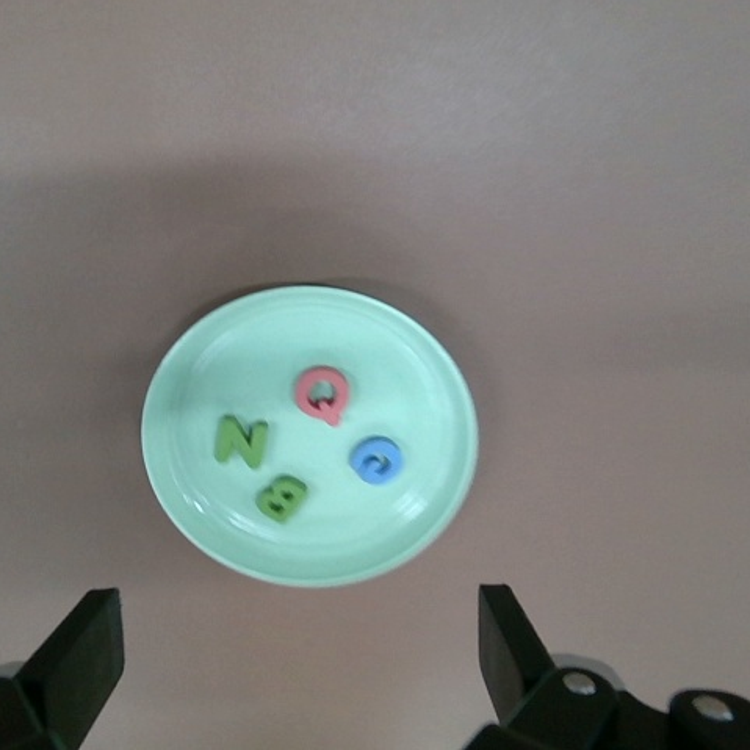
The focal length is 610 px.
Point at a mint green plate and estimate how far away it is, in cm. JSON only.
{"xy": [237, 362], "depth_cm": 36.4}
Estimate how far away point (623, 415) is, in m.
0.381
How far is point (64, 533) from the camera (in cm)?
41.0
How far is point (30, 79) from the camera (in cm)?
31.2
